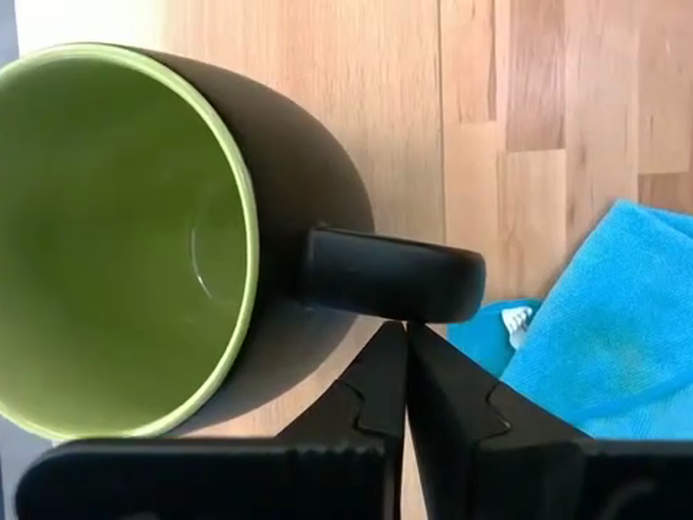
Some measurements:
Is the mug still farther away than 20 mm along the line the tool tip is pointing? yes
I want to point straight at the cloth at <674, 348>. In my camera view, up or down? Down, in the camera frame.
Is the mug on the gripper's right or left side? Left, as far as I can tell.
